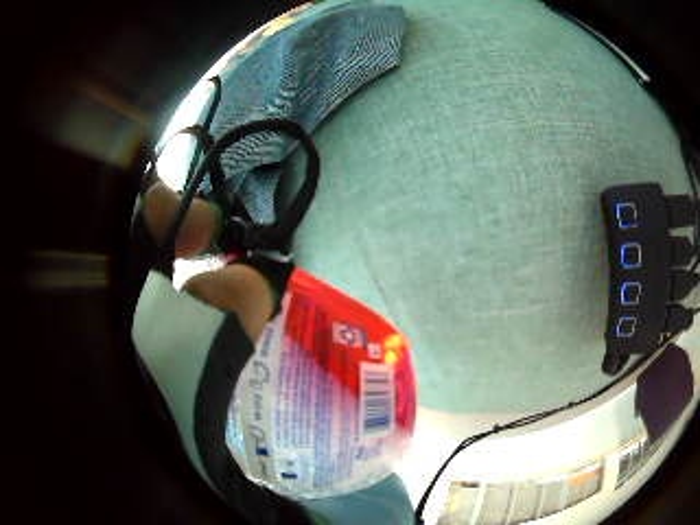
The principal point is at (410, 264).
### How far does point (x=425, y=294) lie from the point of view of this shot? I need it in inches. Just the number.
4.6

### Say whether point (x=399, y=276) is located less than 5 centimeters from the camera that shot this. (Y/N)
N

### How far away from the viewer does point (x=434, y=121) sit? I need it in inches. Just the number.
2.7

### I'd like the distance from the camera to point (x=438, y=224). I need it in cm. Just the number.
9.2

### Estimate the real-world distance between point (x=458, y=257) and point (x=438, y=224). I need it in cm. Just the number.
2.1

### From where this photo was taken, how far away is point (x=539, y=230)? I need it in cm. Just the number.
7.1

